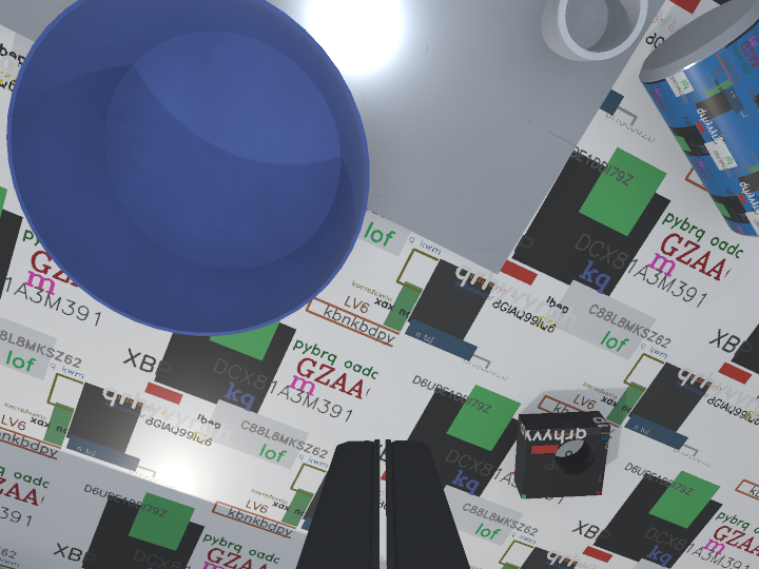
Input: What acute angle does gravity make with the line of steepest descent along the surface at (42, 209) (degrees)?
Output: 4 deg.
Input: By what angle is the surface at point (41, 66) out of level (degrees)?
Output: 87 deg.
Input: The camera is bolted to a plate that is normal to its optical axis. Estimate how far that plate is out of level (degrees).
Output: 19 deg.
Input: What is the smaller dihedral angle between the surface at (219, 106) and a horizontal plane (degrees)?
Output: 0 deg.
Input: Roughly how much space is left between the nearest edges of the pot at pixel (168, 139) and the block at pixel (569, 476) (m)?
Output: 0.192 metres.
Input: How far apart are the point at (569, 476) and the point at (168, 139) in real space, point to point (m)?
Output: 0.362 metres.
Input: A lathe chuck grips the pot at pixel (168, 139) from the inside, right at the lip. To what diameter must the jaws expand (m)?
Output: 0.172 metres.
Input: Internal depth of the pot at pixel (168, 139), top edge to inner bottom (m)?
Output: 0.069 metres.
